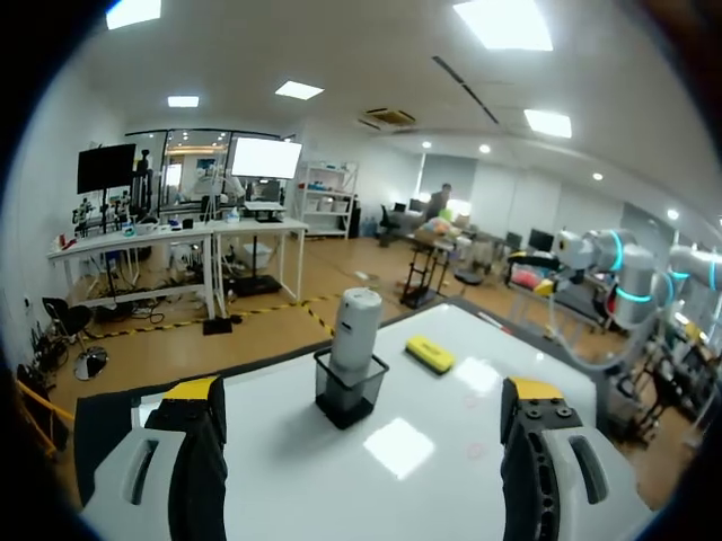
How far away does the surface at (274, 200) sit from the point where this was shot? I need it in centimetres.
I'd estimate 212 centimeters.
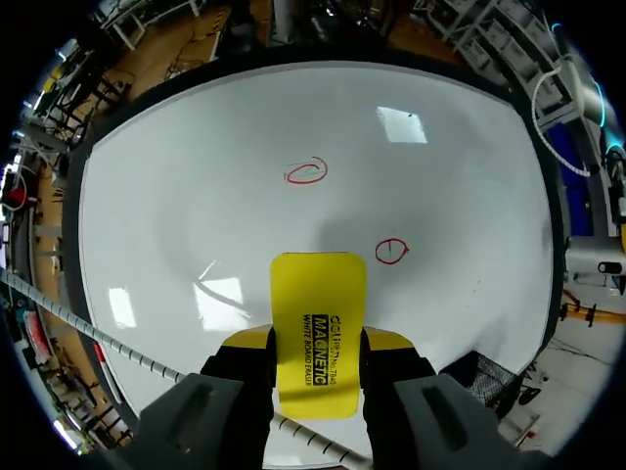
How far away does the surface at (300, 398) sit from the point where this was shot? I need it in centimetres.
I'd estimate 9 centimeters.
